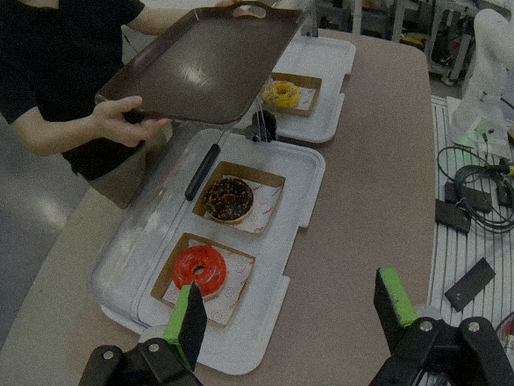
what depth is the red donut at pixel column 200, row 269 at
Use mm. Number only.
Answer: 519
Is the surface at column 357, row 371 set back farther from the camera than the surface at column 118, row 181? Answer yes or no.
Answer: No
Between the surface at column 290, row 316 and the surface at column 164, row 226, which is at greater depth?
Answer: surface at column 164, row 226
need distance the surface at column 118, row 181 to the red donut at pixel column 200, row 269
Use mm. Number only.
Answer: 546
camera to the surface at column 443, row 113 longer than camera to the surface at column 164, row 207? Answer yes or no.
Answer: Yes
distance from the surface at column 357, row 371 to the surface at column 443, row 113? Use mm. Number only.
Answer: 884
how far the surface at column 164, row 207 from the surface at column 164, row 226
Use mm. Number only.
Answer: 41
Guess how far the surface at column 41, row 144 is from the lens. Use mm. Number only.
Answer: 520
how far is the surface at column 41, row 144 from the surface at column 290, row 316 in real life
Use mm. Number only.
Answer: 560
